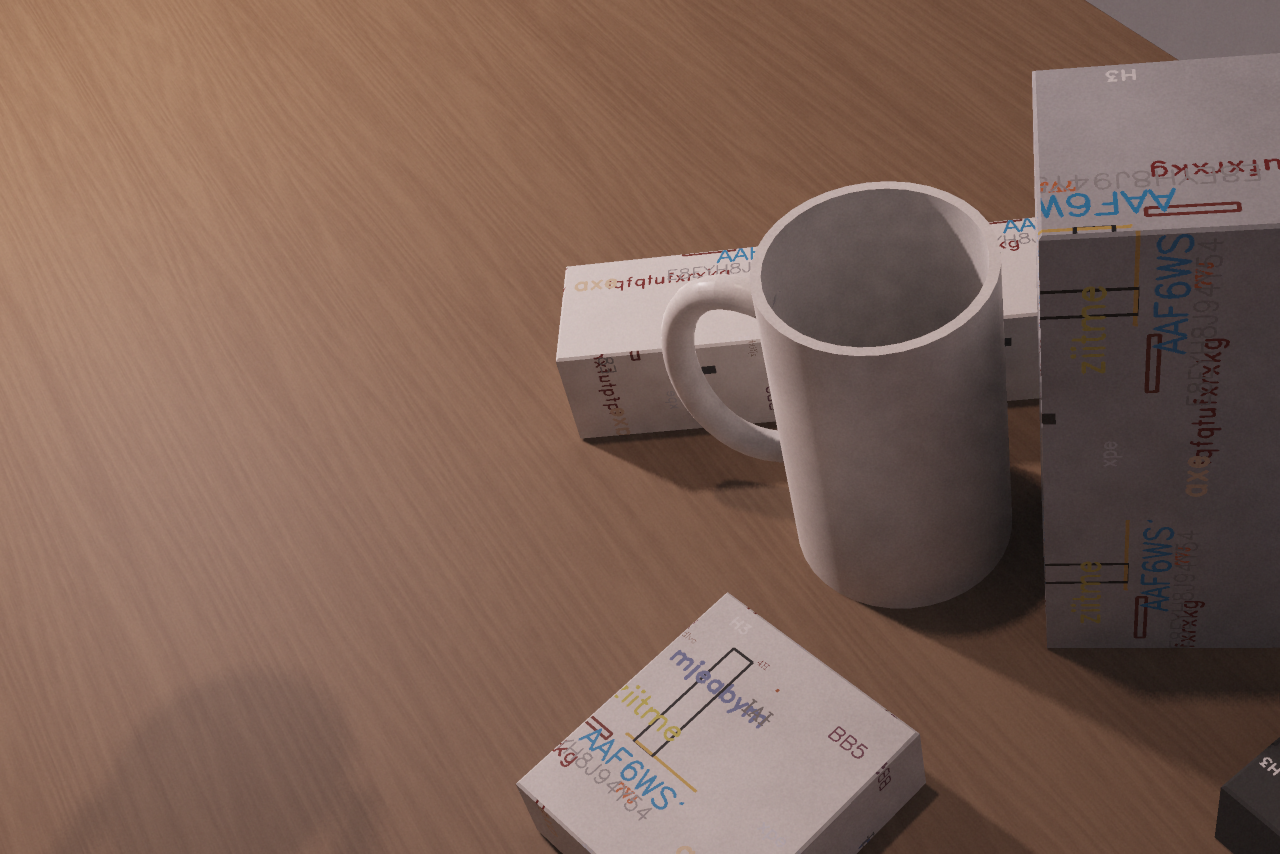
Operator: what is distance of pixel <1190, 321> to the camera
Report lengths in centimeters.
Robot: By my estimate, pixel <1190, 321> is 39.2 cm from the camera.
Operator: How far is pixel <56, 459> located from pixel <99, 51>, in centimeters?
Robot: Going straight from pixel <56, 459> to pixel <99, 51> covers 25.9 cm.
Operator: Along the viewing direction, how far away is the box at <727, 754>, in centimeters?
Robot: The z-distance from the camera to the box at <727, 754> is 46.2 cm.
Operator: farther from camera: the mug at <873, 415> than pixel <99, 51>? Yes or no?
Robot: No
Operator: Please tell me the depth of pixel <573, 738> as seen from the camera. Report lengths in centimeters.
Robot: The estimated depth of pixel <573, 738> from the camera is 47.5 cm.
